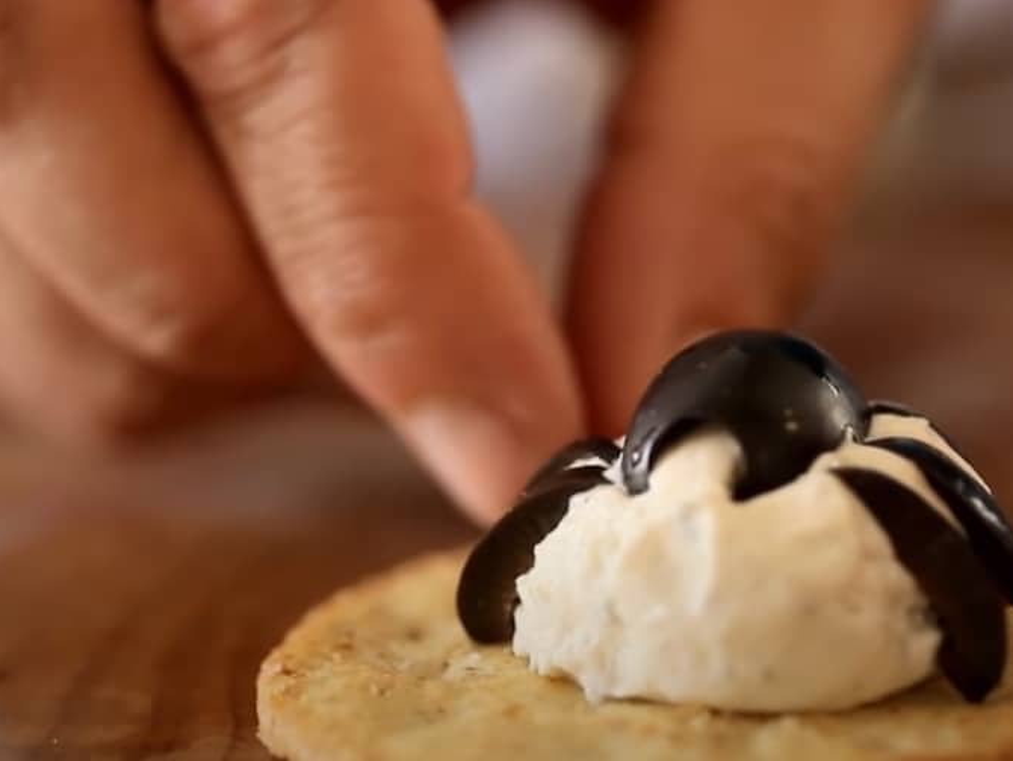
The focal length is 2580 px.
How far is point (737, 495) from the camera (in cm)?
17.7
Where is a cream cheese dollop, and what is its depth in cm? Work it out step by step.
Pixel: (732, 586)
Opposite edges: (519, 604), (954, 524)
Apparent size = √((954 − 519)² + (604 − 524)²) = 442 px
Actual size ≈ 3.0 cm
Depth = focal length × actual size ÷ apparent size = 2580 × 3.0 ÷ 442 = 17.5 cm
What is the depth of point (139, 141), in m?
0.226
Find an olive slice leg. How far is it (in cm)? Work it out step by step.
Pixel: (941, 581)
Opposite edges: (876, 471), (1000, 681)
Apparent size = √((1000 − 876)² + (681 − 471)²) = 244 px
Actual size ≈ 1.7 cm
Depth = focal length × actual size ÷ apparent size = 2580 × 1.7 ÷ 244 = 18.0 cm
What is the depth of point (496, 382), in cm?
22.4
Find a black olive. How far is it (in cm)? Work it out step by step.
Pixel: (747, 407)
Opposite edges: (631, 419), (862, 395)
Apparent size = √((862 − 631)² + (419 − 395)²) = 232 px
Actual size ≈ 1.6 cm
Depth = focal length × actual size ÷ apparent size = 2580 × 1.6 ÷ 232 = 17.8 cm
